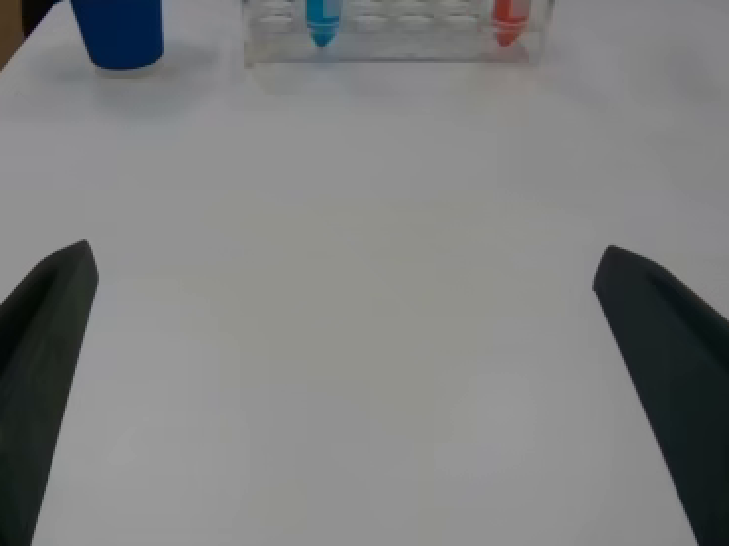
> Which is closer: pixel (232, 151), pixel (315, 285)?
pixel (315, 285)
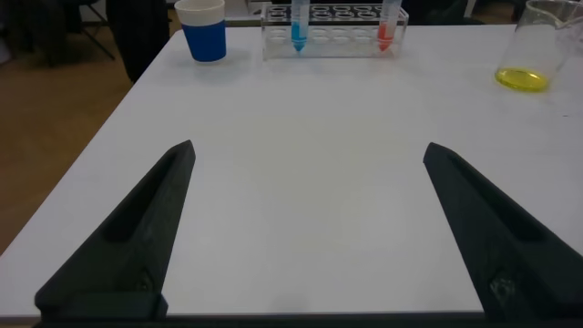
> Which is closer: pixel (327, 214), pixel (313, 157)?
pixel (327, 214)
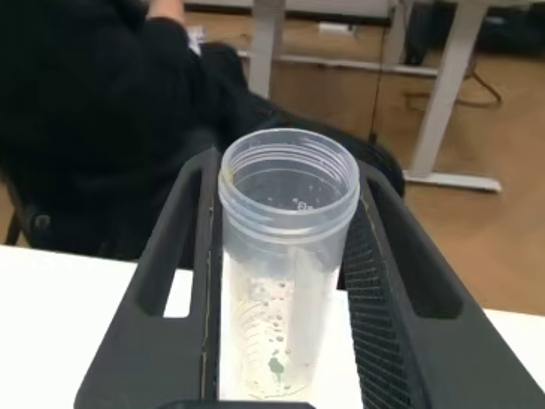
> Which is closer: pixel (442, 200), pixel (132, 150)?
pixel (132, 150)
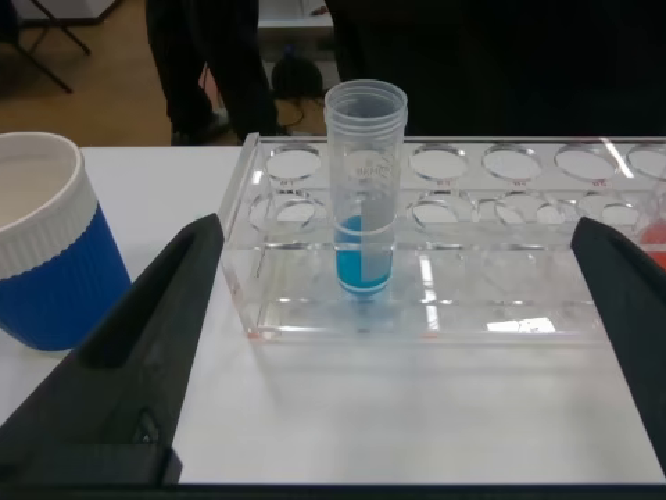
> Which is closer: pixel (194, 79), pixel (271, 418)?
pixel (271, 418)
